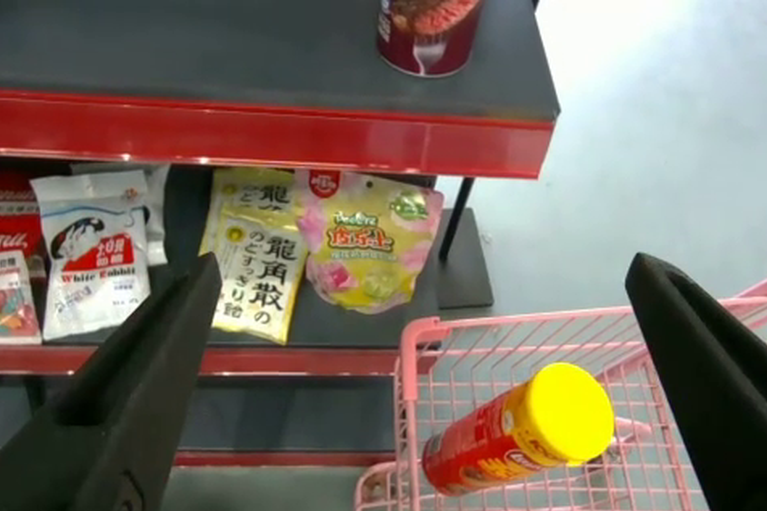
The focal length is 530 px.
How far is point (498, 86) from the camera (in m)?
0.348
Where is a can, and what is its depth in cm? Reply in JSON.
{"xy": [540, 429], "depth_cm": 35.8}
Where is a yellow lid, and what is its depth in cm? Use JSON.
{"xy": [569, 410], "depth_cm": 36.9}
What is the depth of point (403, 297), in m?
0.724
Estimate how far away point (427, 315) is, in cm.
74.3
